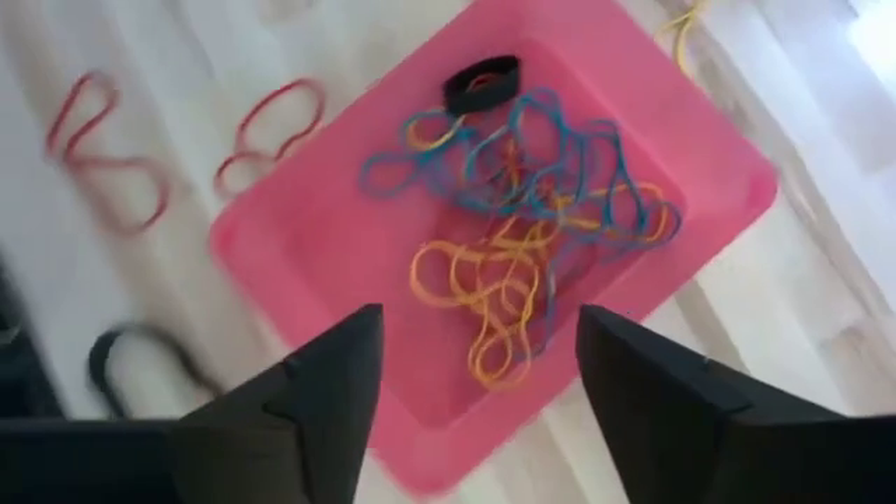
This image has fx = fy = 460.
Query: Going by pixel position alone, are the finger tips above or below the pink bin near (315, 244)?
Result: In the picture, the finger tips are below the pink bin near (315, 244).
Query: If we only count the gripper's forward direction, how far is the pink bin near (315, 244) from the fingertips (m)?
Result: Estimated 0.190 m.
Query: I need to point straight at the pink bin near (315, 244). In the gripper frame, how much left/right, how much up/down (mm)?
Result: It's 97 mm left and 47 mm down in the gripper's frame.
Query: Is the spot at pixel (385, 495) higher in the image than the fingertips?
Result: No.
